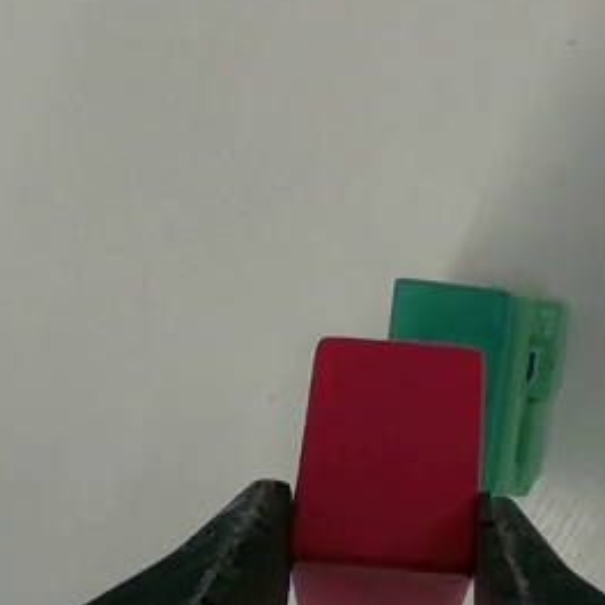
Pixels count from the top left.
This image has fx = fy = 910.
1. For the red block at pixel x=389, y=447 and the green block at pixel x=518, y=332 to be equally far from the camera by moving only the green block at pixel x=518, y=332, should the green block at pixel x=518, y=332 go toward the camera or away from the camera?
Toward the camera
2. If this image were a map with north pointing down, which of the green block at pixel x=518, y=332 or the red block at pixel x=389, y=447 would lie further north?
The red block
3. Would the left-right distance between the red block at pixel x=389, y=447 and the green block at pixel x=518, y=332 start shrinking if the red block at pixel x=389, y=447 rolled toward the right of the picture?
Yes
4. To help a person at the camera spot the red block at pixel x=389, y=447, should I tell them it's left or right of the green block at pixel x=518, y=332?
Left
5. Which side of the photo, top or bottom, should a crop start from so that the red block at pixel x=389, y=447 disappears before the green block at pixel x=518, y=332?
Bottom
